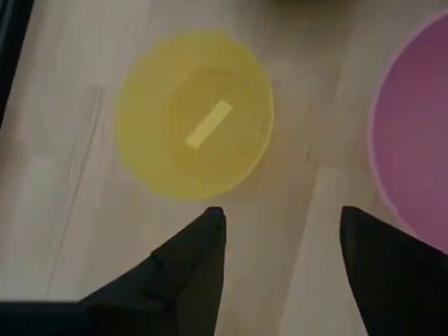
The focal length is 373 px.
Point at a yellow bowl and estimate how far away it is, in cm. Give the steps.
Pixel: (196, 129)
Edges: (194, 32), (194, 199)
Size in pixels = 199 - 32 = 167 px
Physical size ~ 12.4 cm
Distance from the camera = focal length * physical size / size in pixels = 373 * 12.4 / 167 = 27.7 cm
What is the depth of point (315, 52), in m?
0.287
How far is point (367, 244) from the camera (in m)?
0.086
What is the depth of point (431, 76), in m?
0.233
